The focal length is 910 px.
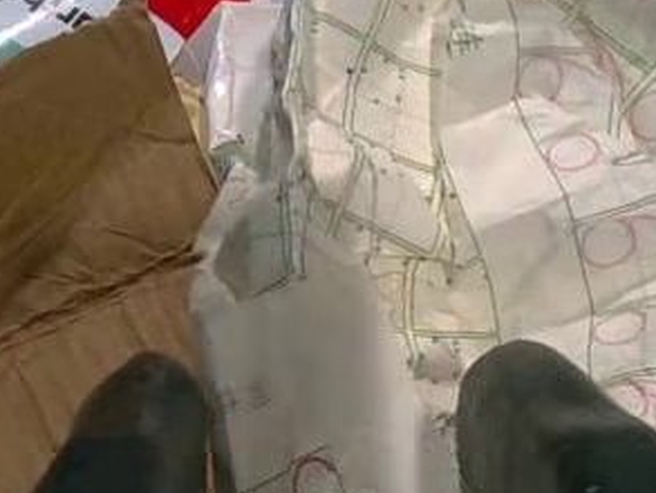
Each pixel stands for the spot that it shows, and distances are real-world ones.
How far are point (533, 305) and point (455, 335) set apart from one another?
1.2cm

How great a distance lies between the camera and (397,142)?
14.6cm

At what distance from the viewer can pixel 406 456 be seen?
0.10 metres

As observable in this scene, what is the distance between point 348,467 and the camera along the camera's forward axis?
4.22 inches

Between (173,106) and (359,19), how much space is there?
0.04 metres

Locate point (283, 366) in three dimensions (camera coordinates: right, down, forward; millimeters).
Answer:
(-6, 16, 117)

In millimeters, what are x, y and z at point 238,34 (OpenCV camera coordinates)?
(-17, -39, 174)

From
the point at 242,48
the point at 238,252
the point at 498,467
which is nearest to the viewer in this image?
the point at 498,467

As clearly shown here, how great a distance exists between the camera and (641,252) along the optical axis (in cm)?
13.7

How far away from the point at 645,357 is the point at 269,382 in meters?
0.05

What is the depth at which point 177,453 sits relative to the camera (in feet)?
0.27

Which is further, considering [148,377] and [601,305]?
[601,305]

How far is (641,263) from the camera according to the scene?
136mm

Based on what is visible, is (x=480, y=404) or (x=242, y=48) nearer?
(x=480, y=404)

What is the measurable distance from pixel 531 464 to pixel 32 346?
0.09 meters

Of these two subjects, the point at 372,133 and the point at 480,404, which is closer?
the point at 480,404

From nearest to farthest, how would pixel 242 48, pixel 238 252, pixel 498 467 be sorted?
pixel 498 467 < pixel 238 252 < pixel 242 48

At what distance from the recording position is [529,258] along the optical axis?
13.9 cm

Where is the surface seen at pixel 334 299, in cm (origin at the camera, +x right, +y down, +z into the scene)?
(0.1, 0.7, 11.6)

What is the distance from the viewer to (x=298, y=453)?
0.11 metres

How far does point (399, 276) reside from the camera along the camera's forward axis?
136 millimetres
